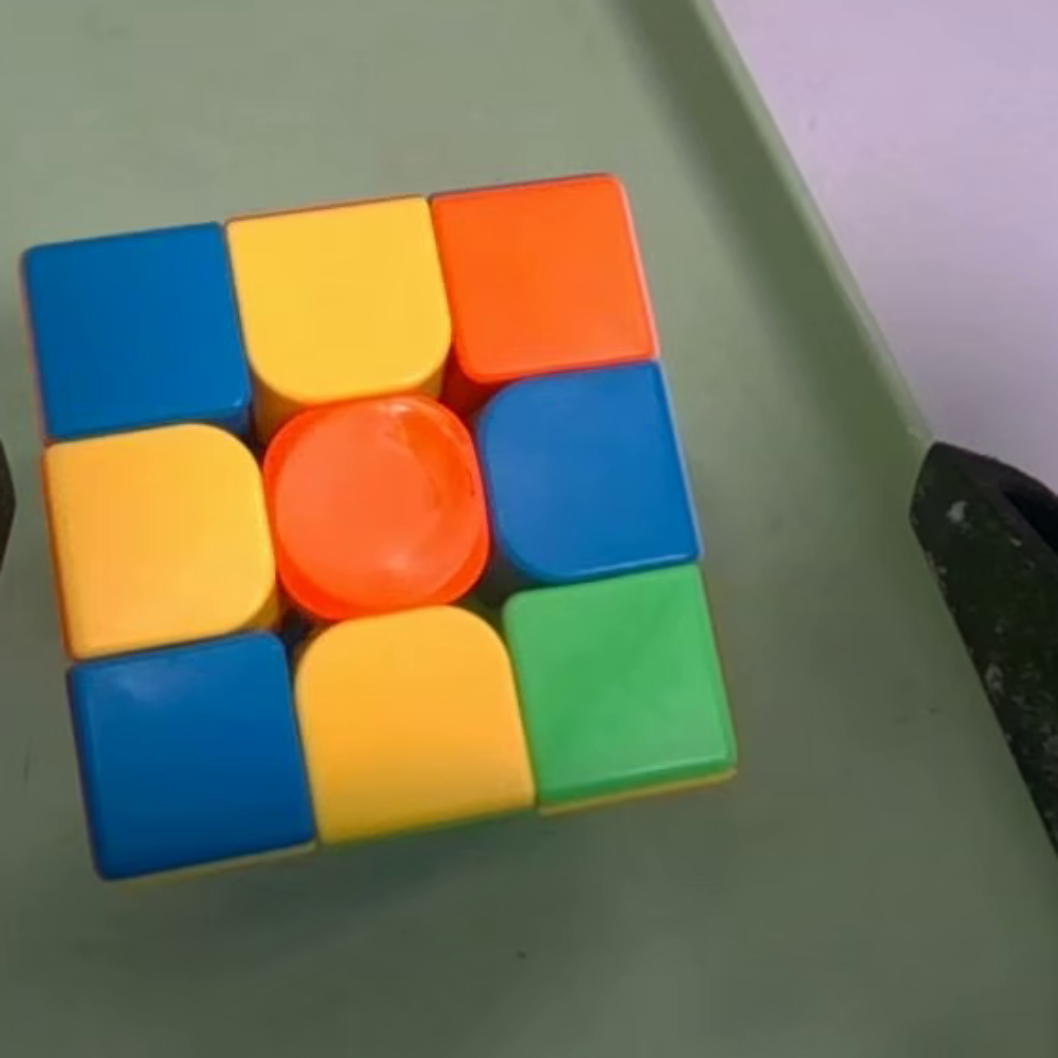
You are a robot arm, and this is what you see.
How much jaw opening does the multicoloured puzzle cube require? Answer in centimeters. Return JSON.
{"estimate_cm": 5.5}
